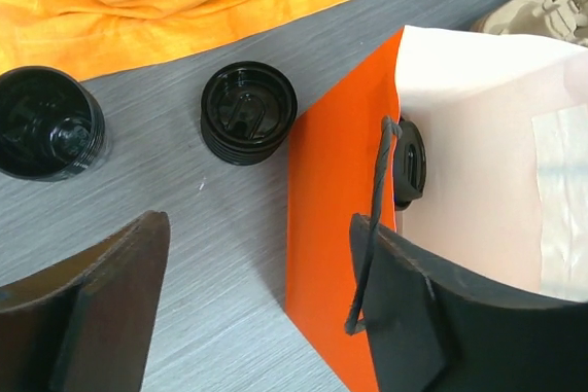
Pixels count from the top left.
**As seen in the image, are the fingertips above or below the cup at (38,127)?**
below

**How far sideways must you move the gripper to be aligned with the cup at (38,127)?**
left: 20.8 cm

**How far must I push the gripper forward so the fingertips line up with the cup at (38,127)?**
19.0 cm

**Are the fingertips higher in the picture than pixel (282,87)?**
no

